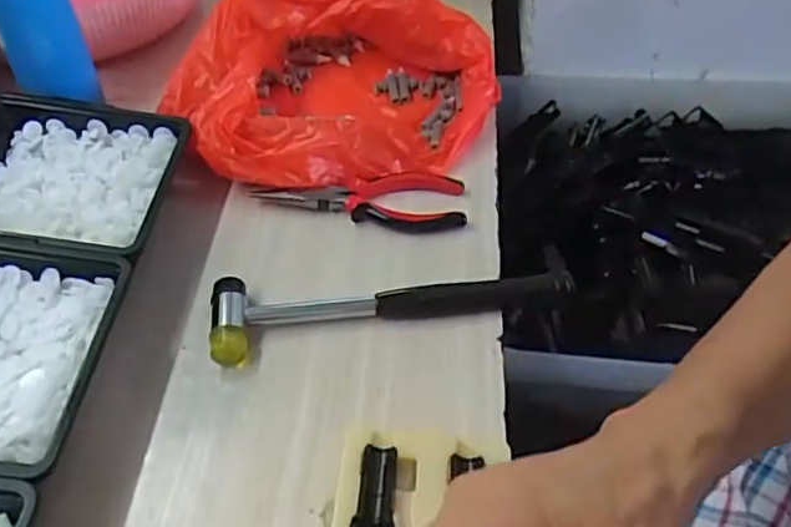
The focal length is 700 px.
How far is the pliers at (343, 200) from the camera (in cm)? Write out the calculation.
Opposite edges: (249, 192), (464, 192)
True size across the line of sight ≈ 16.4 cm
Size in pixels = 464 − 249 = 215 px
Depth = focal length × true size ÷ size in pixels = 700 × 16.4 ÷ 215 = 53.4 cm
